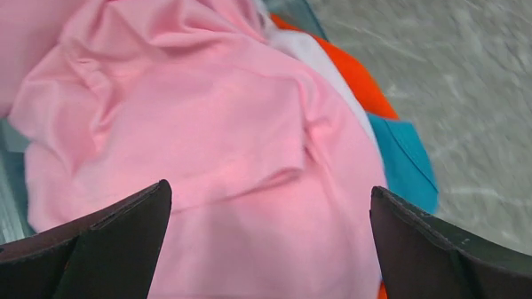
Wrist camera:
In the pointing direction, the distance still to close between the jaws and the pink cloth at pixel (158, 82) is ten centimetres.
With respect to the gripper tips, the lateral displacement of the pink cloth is eight centimetres to the left.
